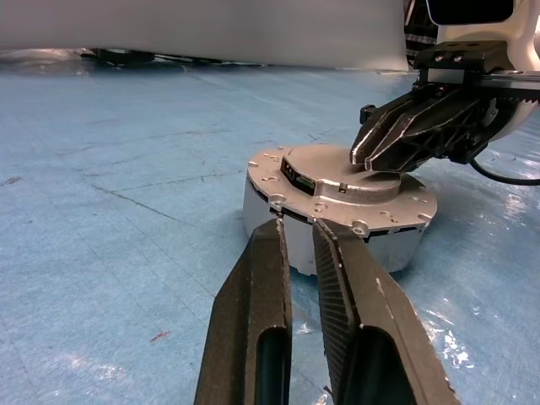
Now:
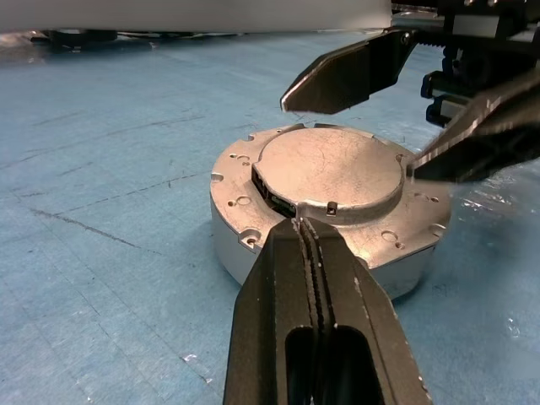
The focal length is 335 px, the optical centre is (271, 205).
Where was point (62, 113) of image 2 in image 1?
[110, 117]
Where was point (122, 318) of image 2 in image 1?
[168, 266]
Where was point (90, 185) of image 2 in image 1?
[138, 173]
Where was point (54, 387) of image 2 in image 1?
[120, 302]
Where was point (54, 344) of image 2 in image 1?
[117, 276]
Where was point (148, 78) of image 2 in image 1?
[182, 95]
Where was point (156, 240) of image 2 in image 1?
[192, 217]
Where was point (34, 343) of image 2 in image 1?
[103, 274]
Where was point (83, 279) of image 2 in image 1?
[136, 237]
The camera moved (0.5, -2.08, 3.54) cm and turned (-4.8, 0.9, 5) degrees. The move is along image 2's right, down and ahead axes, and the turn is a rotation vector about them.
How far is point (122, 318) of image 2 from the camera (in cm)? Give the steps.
Same point in image 1: (168, 266)
Lens distortion: small
With the camera's turn undone = (168, 266) rotated by (4.8, -0.9, -5) degrees = (168, 246)
Disparity in y = 246 - 318 = -72 px
Pixels from centre = 246 - 205 = 41 px
Depth = (focal length * move down - pixels from centre * move ahead) / disparity = (335 * (-2.08) - 41 * 3.54) / (-72) = (-696.8 - 145.14) / (-72) = -841.94 / (-72) = 11.7 cm
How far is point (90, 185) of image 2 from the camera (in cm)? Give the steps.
Same point in image 1: (138, 173)
Lens distortion: small
With the camera's turn undone = (138, 173) rotated by (4.8, -0.9, -5) degrees = (127, 156)
Disparity in x = 127 - 90 = 37 px
Pixels from centre = 127 - 271 = -144 px
Depth = (focal length * move right - pixels from centre * move ahead) / disparity = (335 * 0.5 - (-144) * 3.54) / 37 = (167.5 - (-509.76)) / 37 = 677.26 / 37 = 18.3 cm
